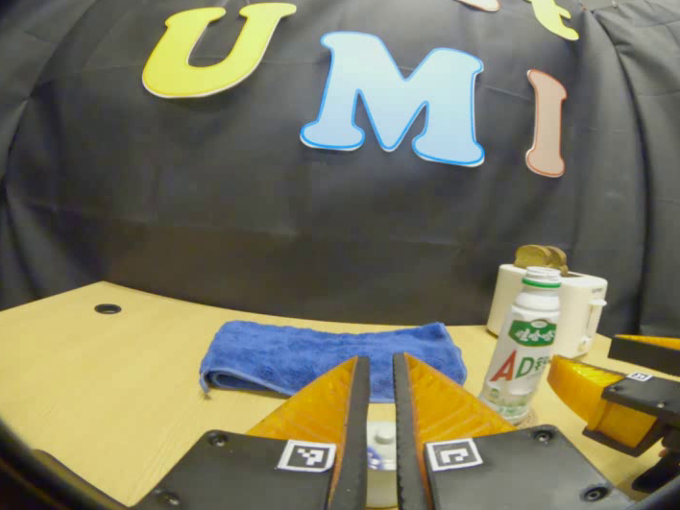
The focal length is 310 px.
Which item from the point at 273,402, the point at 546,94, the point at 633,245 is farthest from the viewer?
the point at 546,94

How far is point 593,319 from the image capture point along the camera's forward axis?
39.6 cm

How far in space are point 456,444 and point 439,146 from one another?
25.92 inches

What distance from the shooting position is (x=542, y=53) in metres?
0.57

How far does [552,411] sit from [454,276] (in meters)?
0.43

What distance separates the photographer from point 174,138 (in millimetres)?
571

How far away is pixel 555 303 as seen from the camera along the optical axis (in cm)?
22.8

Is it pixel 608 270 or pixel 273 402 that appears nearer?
pixel 273 402

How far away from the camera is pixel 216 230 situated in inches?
24.67

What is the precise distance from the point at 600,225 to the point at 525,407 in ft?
2.35

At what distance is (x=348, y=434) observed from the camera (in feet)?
0.27

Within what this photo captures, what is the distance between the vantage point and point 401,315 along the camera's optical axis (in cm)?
68.3

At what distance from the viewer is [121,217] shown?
1.941 ft

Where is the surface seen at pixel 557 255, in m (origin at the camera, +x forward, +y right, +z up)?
(0.494, 0.417, -0.010)

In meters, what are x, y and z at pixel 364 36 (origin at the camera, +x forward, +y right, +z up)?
(0.560, 0.037, 0.581)

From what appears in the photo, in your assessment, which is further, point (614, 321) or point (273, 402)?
point (614, 321)

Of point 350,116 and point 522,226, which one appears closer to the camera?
point 350,116

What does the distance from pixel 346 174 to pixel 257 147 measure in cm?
19.9

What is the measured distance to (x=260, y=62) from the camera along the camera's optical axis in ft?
1.84

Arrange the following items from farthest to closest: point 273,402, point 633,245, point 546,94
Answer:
point 546,94, point 633,245, point 273,402

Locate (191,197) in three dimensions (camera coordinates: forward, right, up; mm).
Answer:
(607, -325, 131)

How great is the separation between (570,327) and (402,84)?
0.66m

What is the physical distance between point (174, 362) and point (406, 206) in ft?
1.80
